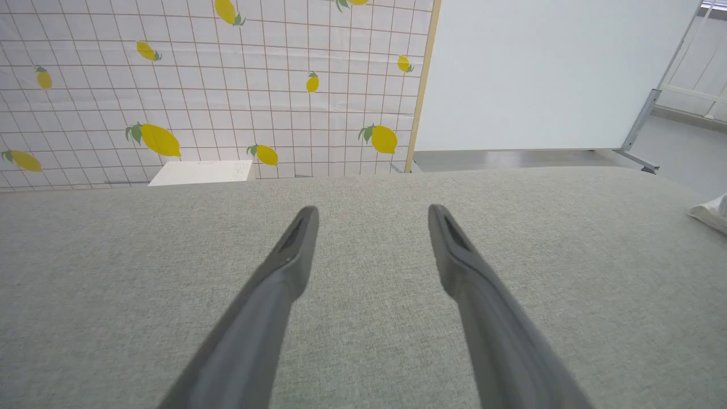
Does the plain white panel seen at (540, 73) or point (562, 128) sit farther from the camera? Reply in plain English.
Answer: Out of the plain white panel seen at (540, 73) and point (562, 128), the one further from the camera is point (562, 128).
